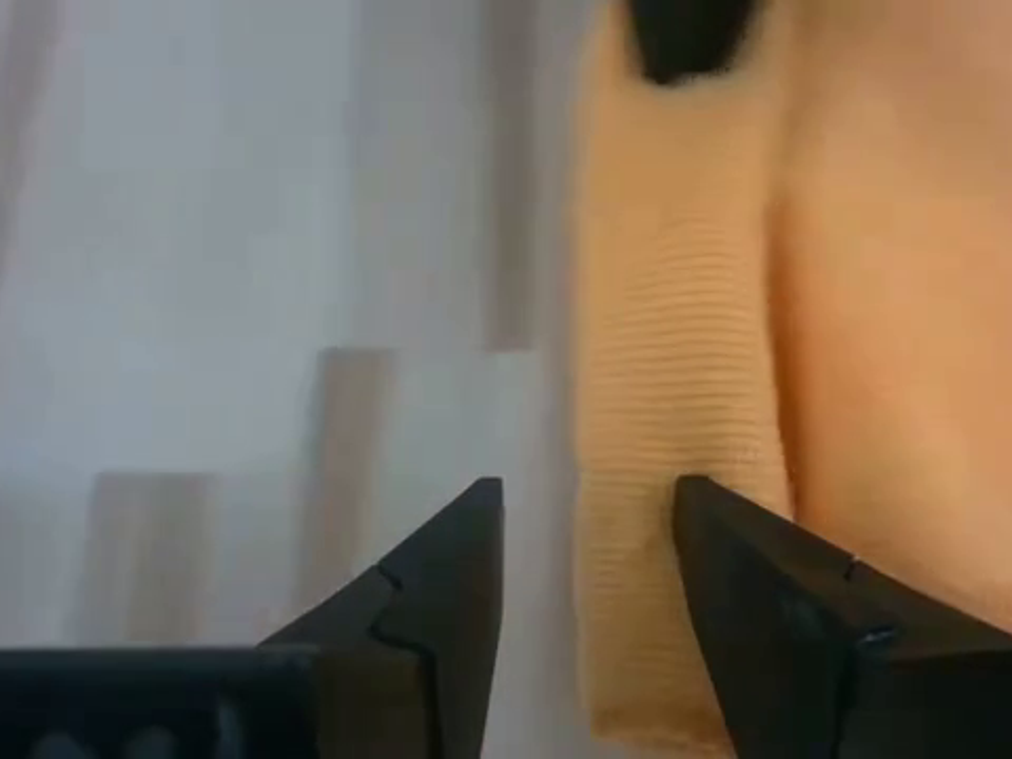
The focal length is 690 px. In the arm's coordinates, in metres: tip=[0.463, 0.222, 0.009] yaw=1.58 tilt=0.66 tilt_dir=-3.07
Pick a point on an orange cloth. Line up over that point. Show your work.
Orange cloth: pixel (905, 197)
Spot straight below the gripper: (591, 503)
Offset right in the picture: about 0.065 m
Offset up in the picture: about 0.062 m
Picture right, in the arm's axes = (cos(yaw), sin(yaw)) = (cos(1.58), sin(1.58)) = (-0.009, 1.000)
Picture up, in the arm's axes = (-sin(yaw), cos(yaw)) = (-1.000, -0.009)
Move = offset right * picture right + offset up * picture up = 0.065 * (-0.009, 1.000) + 0.062 * (-1.000, -0.009) = (-0.063, 0.064) m
New position = tip + move = (0.463, 0.222) + (-0.063, 0.064) = (0.400, 0.286) m
Length of the move = sqrt((-0.063)^2 + 0.064^2) = 0.090 m
Lined up already (within 0.02 m)? 0.090 >= 0.02, so no
